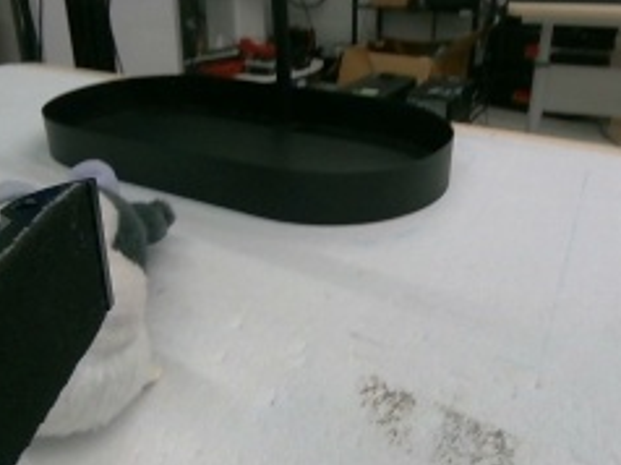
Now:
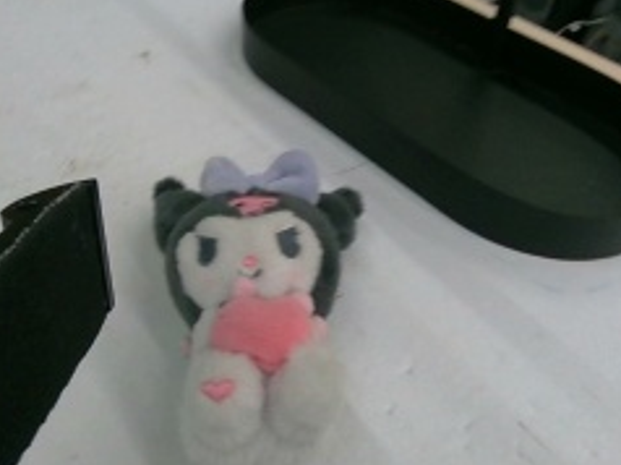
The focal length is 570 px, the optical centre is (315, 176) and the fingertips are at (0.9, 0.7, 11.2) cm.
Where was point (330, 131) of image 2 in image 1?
[141, 186]
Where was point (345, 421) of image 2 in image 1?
[177, 376]
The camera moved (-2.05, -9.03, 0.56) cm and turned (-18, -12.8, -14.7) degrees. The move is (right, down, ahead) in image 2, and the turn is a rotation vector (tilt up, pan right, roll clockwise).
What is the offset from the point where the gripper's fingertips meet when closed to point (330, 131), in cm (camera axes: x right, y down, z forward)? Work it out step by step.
Same point in image 1: (141, 186)
Lens distortion: small
With the camera's turn undone = (141, 186) rotated by (18, 12.8, 14.7) degrees = (294, -23)
Shift in y = -23 - 131 = -154 px
Pixels from centre = -23 - 176 = -199 px
Depth = (focal length · move down - pixels from centre · move ahead) / shift = (570 · (-9.03) - (-199) · 0.56) / (-154) = (-5147.1 - (-111.44)) / (-154) = -5035.66 / (-154) = 32.7 cm
Right of the camera = (x - centre x) · depth / focal length = (330 - 315) · 32.7 / 570 = 0.9 cm
Down from the camera = (y - centre y) · depth / focal length = (131 - 176) · 32.7 / 570 = -2.6 cm
Offset = (right, down, depth) - fingertips = (0.9, -2.6, 32.7) - (0.9, 0.7, 11.2) = (0.0, -3.3, 21.5) cm
Would the fingertips close on that exact spot? no
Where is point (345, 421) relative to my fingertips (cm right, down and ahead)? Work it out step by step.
Same point in image 1: (177, 376)
Lens distortion: small
With the camera's turn undone = (177, 376) rotated by (18, 12.8, 14.7) degrees = (290, 165)
Shift in y = 165 - 421 = -256 px
Pixels from centre = 165 - 176 = -11 px
Depth = (focal length · move down - pixels from centre · move ahead) / shift = (570 · (-9.03) - (-11) · 0.56) / (-256) = (-5147.1 - (-6.16)) / (-256) = -5140.94 / (-256) = 20.1 cm
Right of the camera = (x - centre x) · depth / focal length = (345 - 315) · 20.1 / 570 = 1.1 cm
Down from the camera = (y - centre y) · depth / focal length = (421 - 176) · 20.1 / 570 = 8.6 cm
Offset = (right, down, depth) - fingertips = (1.1, 8.6, 20.1) - (0.9, 0.7, 11.2) = (0.2, 7.9, 8.9) cm
Would the fingertips close on that exact spot? no
